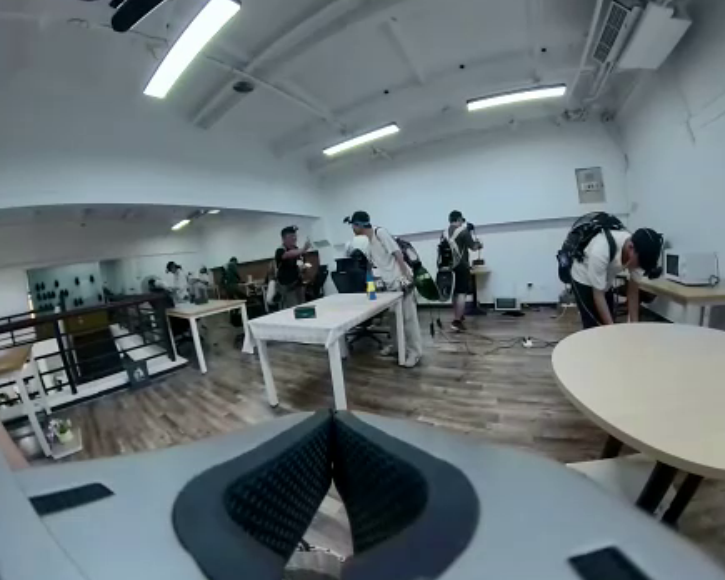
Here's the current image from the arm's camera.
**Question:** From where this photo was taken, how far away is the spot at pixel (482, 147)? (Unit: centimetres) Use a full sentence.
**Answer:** The range from the camera to the spot at pixel (482, 147) is 432 cm.

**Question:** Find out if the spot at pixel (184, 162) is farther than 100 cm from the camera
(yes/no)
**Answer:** yes

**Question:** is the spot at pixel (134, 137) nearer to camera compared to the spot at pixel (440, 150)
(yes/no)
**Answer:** yes

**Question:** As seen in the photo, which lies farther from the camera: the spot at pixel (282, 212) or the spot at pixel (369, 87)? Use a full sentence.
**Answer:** Of the spot at pixel (282, 212) and the spot at pixel (369, 87), the one with the larger depth is the spot at pixel (282, 212).

